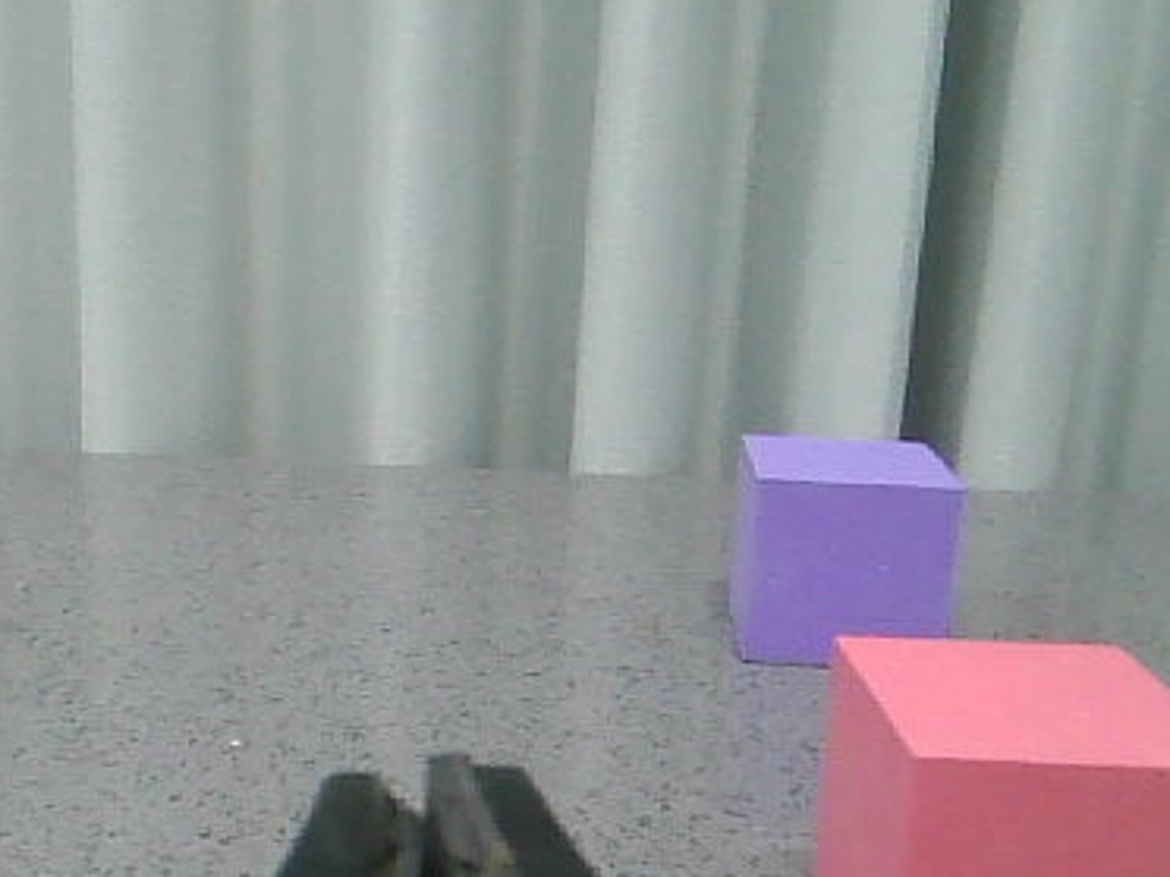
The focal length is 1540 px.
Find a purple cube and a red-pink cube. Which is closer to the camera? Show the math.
Purple cube: at (844, 520), depth ≈ 46.6 cm
Red-pink cube: at (1033, 812), depth ≈ 27.5 cm
Comparison: 27.5 < 46.6
Closer: red-pink cube
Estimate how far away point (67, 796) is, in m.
0.383
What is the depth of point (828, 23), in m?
0.670
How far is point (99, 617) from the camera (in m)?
0.508
